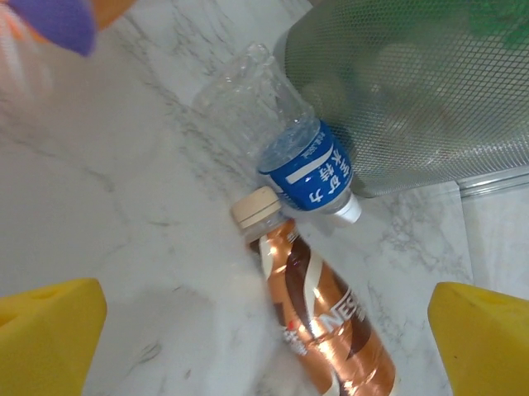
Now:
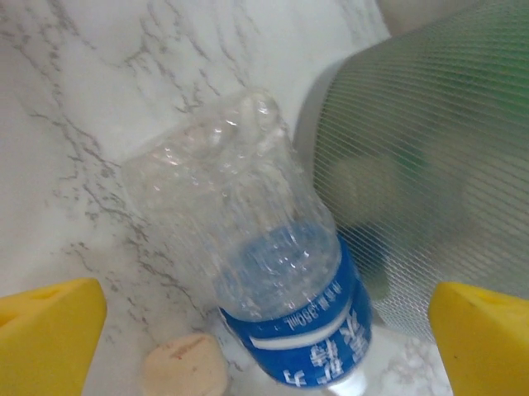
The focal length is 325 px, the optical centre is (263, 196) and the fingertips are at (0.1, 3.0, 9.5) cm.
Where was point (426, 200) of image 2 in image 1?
[363, 97]
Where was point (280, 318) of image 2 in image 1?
[298, 154]
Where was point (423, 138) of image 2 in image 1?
[350, 57]
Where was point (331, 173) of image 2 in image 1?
[303, 94]
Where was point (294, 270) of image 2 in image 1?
[297, 127]
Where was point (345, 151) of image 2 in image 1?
[306, 79]
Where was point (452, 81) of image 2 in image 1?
[356, 20]
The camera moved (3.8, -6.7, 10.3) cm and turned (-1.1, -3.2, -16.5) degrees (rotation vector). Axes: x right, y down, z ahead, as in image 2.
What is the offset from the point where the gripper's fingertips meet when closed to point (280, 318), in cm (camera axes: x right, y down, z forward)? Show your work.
Same point in image 1: (298, 154)
Lens distortion: small
Corrected for the turn = (298, 154) rotated by (1.1, 3.2, 16.5) degrees = (328, 162)
Disparity in y = 162 - 318 = -156 px
Pixels from centre = 162 - 196 = -34 px
Depth = (focal length * move down - pixels from centre * move ahead) / disparity = (325 * (-6.7) - (-34) * 10.3) / (-156) = (-2177.5 - (-350.2)) / (-156) = -1827.3 / (-156) = 11.7 cm
Right of the camera = (x - centre x) * depth / focal length = (280 - 263) * 11.7 / 325 = 0.6 cm
Down from the camera = (y - centre y) * depth / focal length = (318 - 196) * 11.7 / 325 = 4.4 cm
From the fingertips = (right, down, depth) - fingertips = (0.6, 4.4, 11.7) - (0.1, 3.0, 9.5) = (0.5, 1.4, 2.2) cm
Is that point where the fingertips would close? no
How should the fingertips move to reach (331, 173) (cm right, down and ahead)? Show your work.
Same point in image 1: (303, 94)
Lens distortion: small
Corrected for the turn = (303, 94) rotated by (1.1, 3.2, 16.5) degrees = (350, 105)
Disparity in y = 105 - 173 = -68 px
Pixels from centre = 105 - 196 = -91 px
Depth = (focal length * move down - pixels from centre * move ahead) / disparity = (325 * (-6.7) - (-91) * 10.3) / (-68) = (-2177.5 - (-937.3)) / (-68) = -1240.2 / (-68) = 18.2 cm
Right of the camera = (x - centre x) * depth / focal length = (331 - 263) * 18.2 / 325 = 3.8 cm
Down from the camera = (y - centre y) * depth / focal length = (173 - 196) * 18.2 / 325 = -1.3 cm
From the fingertips = (right, down, depth) - fingertips = (3.8, -1.3, 18.2) - (0.1, 3.0, 9.5) = (3.7, -4.3, 8.7) cm
Is that point where the fingertips would close? no
